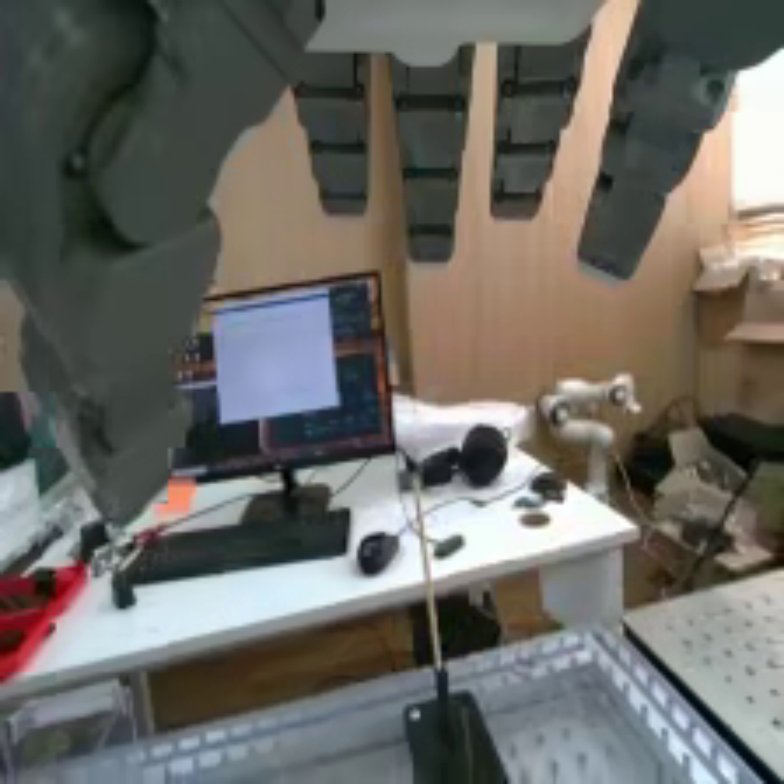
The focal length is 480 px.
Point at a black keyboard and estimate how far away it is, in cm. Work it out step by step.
Pixel: (215, 551)
Edge pixels: (135, 562), (347, 532)
Apparent size = √((347 - 135)² + (562 - 532)²) = 214 px
Real size ≈ 41.9 cm
Distance = focal length × real size / apparent size = 480 × 41.9 / 214 = 94.0 cm
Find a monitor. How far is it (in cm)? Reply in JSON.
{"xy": [288, 379], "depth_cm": 110.2}
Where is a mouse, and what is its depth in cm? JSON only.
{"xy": [376, 551], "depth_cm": 83.2}
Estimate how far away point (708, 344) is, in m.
3.016
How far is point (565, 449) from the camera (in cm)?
299.1
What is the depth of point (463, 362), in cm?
268.9
